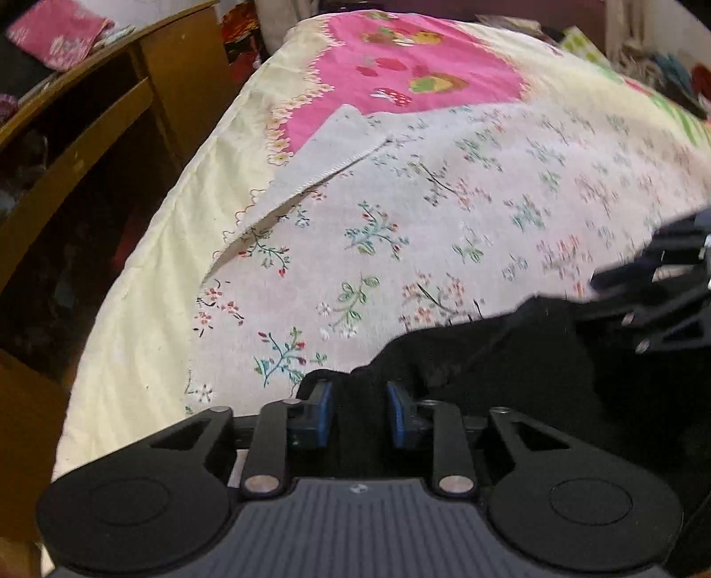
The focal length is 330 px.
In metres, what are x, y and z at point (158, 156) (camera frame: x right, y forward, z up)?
(-0.513, 0.666, 0.376)

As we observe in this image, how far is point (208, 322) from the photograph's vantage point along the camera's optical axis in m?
0.19

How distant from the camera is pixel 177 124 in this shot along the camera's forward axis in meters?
0.64

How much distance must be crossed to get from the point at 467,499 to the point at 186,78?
955mm

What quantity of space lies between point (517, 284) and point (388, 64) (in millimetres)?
442

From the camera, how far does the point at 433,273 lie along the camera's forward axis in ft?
0.70

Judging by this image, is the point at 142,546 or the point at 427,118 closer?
the point at 142,546

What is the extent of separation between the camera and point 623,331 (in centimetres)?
15.9

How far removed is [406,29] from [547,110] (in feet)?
1.25

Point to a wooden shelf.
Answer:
(89, 134)

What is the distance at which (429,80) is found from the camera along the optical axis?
1.298 ft

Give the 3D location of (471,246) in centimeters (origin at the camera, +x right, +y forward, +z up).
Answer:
(7.8, 22.6, 4.2)

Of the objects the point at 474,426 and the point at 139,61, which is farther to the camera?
the point at 139,61

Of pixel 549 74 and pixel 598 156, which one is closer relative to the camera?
pixel 598 156

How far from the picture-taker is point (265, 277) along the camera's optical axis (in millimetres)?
213

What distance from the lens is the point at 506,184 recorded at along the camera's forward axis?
0.26 m

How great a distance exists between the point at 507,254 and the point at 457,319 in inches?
2.73

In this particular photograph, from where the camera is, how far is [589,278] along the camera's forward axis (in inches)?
8.15
